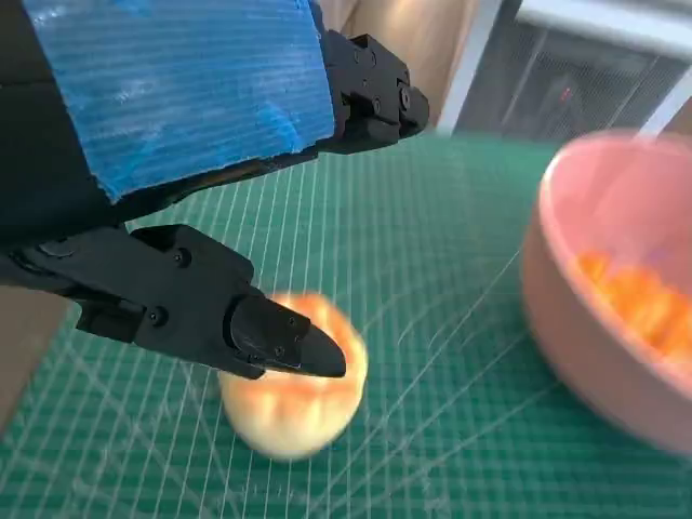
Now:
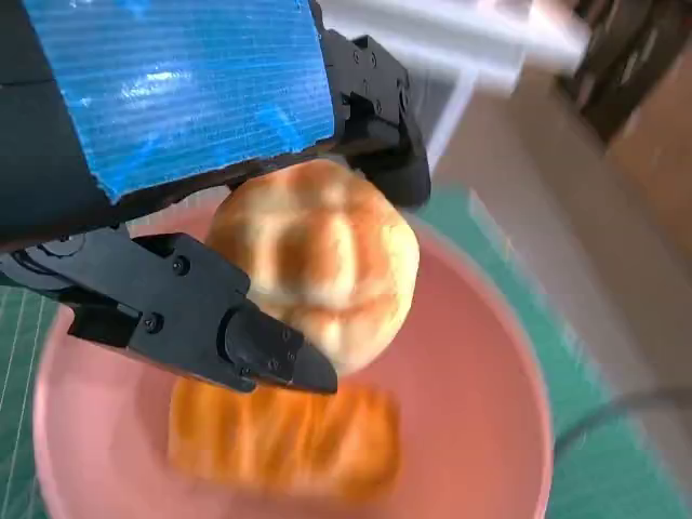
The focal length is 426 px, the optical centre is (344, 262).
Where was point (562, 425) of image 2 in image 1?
out of view
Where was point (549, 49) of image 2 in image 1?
out of view
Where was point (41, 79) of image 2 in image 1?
on the gripper
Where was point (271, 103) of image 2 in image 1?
moved
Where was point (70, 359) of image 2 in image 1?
[547, 233]
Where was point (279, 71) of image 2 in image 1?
moved
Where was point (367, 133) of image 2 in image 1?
on the gripper
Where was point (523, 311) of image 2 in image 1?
out of view
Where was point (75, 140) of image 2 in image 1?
on the gripper
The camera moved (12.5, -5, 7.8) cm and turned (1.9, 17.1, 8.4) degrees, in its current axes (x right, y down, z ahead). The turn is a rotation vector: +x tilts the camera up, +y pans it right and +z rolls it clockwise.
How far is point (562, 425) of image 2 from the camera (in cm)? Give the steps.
In image 1: out of view, so can't triangulate
Depth ≈ 28.9 cm
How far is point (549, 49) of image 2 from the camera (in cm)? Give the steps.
In image 1: out of view, so can't triangulate
Depth ≈ 95.5 cm
